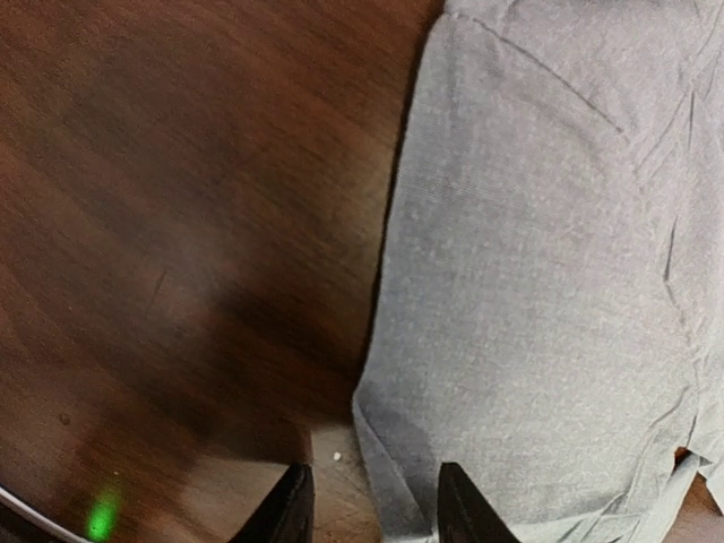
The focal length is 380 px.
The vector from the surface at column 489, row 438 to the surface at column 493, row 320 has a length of 4 centimetres.
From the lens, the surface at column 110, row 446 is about 9 centimetres away.
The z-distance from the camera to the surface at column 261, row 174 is 8 centimetres.
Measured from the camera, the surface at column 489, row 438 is 10 centimetres away.
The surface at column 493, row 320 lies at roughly 9 centimetres from the camera.
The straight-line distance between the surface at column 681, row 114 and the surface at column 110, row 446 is 20 centimetres.
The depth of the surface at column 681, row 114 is 8 centimetres.
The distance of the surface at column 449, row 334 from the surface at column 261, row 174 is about 6 centimetres.
